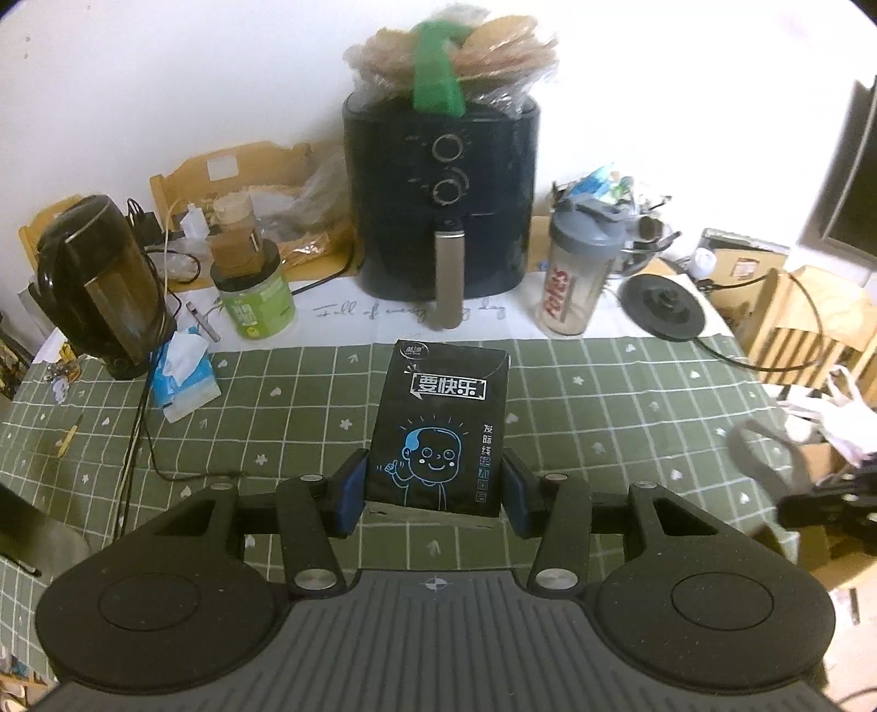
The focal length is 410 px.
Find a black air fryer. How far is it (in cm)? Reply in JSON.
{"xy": [439, 189], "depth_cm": 41.0}
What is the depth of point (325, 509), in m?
0.092
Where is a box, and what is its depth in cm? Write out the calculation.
Pixel: (437, 441)
Edge pixels: (376, 420), (503, 434)
Size in the image = √((503 - 376)² + (434 - 420)²) = 128 px
Actual size ≈ 4.3 cm
Distance = focal length × actual size / size in the image = 410 × 4.3 / 128 = 13.8 cm
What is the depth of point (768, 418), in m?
0.424
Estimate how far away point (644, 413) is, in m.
0.440
